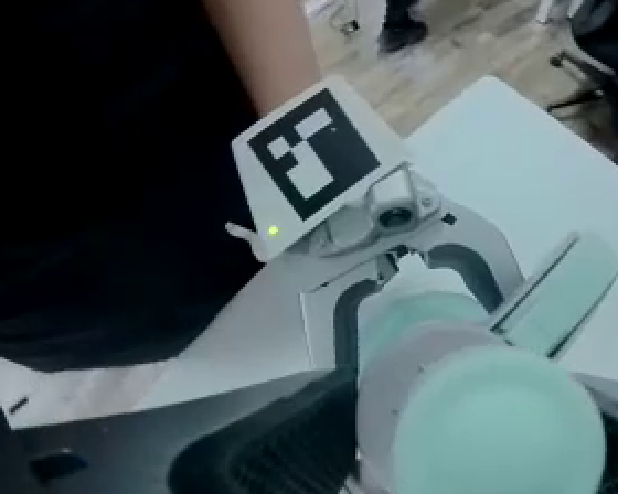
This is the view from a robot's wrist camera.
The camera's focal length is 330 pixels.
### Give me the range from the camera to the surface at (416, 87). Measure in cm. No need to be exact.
132 cm or so.

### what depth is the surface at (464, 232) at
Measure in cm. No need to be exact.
18 cm, roughly.

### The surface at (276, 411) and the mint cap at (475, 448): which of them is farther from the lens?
I think the surface at (276, 411).

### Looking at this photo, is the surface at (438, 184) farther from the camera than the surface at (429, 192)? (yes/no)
yes

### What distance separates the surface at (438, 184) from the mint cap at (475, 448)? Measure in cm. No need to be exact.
About 39 cm apart.

